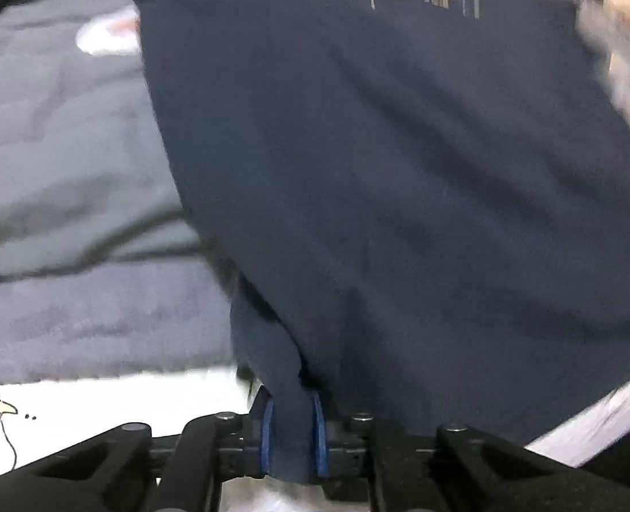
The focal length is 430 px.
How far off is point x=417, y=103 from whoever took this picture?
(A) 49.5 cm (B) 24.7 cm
(B)
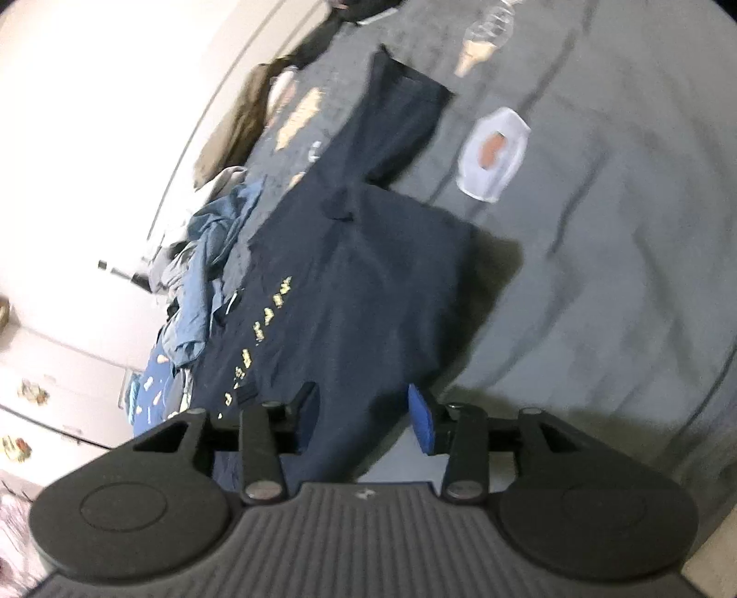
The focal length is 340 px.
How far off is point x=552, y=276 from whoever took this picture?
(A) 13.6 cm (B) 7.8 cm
(A)
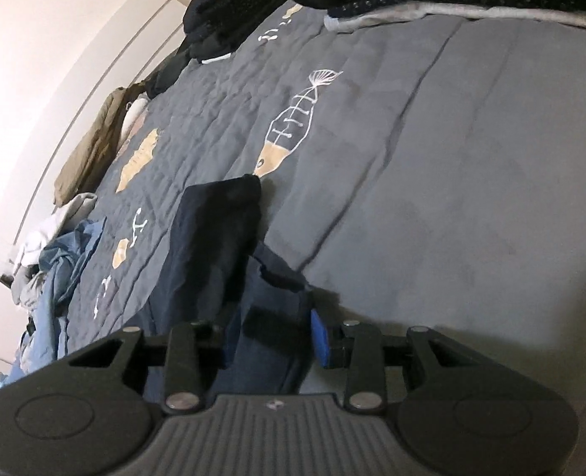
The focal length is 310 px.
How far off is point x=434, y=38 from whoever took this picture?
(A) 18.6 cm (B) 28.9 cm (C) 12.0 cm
(A)
